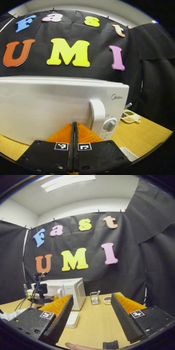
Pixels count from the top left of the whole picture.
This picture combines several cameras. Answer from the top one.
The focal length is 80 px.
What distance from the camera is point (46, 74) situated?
1.634 feet

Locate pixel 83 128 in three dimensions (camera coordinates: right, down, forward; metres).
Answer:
(-0.005, 0.080, 0.119)

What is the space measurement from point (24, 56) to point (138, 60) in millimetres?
1133

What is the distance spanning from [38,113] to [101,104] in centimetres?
11.4

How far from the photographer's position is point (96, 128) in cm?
12.5

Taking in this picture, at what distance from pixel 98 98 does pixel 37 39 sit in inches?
27.70

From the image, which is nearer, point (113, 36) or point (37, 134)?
point (37, 134)

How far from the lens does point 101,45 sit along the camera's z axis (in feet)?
2.046

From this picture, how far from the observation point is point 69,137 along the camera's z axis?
0.287 ft

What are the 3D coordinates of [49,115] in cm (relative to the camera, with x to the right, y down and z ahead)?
(-6.6, 5.6, 11.9)

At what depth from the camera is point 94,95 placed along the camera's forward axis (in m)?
0.138

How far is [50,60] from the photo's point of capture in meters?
0.496

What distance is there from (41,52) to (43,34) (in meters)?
0.216

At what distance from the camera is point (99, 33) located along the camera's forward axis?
0.613 m

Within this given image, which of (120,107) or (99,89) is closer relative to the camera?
(99,89)

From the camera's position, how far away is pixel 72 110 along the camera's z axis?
0.130 metres

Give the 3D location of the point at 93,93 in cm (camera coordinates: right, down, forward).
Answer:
(1.0, 1.2, 13.7)

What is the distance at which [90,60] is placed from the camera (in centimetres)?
60.4

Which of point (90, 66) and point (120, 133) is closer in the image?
point (120, 133)

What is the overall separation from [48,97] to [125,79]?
73.7 cm

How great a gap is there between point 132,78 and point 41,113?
0.834 metres

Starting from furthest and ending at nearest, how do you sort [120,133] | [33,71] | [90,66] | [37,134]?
[90,66] → [33,71] → [120,133] → [37,134]

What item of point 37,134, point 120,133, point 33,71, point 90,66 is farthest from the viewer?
point 90,66
